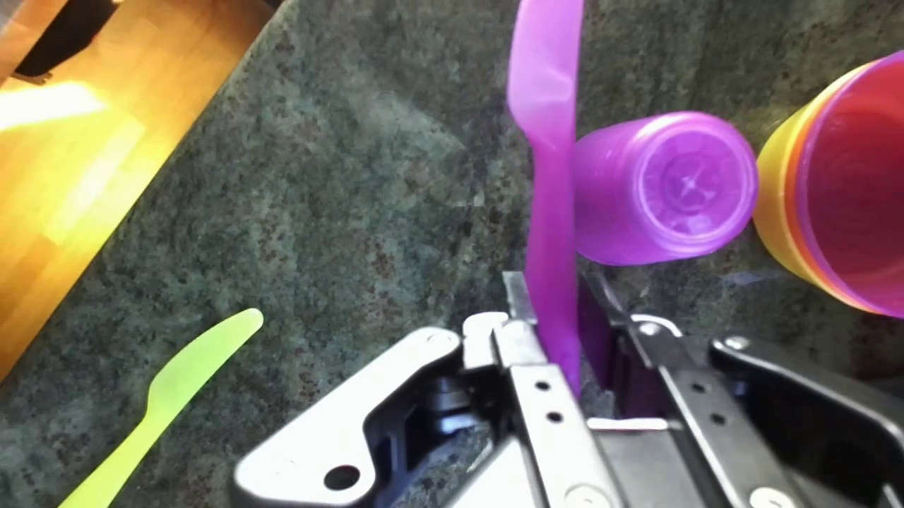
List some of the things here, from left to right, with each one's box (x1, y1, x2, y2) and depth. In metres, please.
- green plastic knife: [60, 308, 263, 508], 0.283 m
- purple plastic cup: [573, 111, 759, 266], 0.201 m
- stacked colorful plastic cup: [754, 52, 904, 317], 0.275 m

